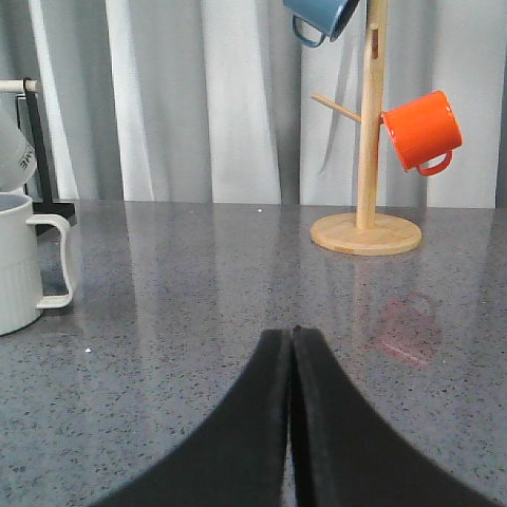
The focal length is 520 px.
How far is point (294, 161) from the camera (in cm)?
77.7
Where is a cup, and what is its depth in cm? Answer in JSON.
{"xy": [0, 298], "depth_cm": 39.3}
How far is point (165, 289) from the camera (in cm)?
48.1
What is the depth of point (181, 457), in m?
0.066
